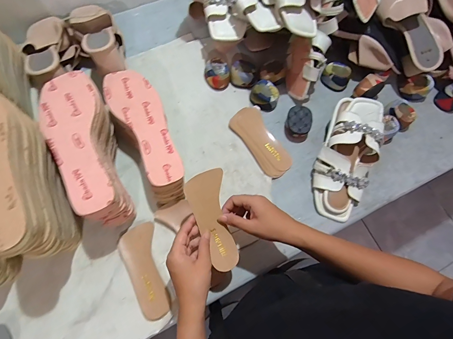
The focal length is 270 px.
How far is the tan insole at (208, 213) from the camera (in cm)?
42.1
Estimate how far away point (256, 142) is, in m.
0.555
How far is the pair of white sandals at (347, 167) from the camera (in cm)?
53.3
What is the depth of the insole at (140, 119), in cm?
47.9
